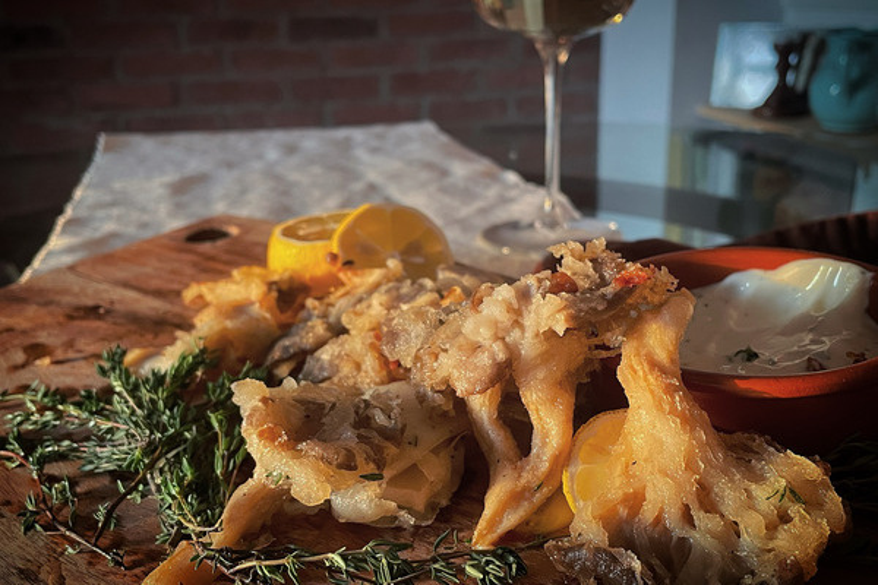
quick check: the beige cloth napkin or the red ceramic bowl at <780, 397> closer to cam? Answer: Should be the red ceramic bowl.
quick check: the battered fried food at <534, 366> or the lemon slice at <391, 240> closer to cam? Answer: Should be the battered fried food.
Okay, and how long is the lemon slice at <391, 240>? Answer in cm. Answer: I'd guess 5.7 centimetres.
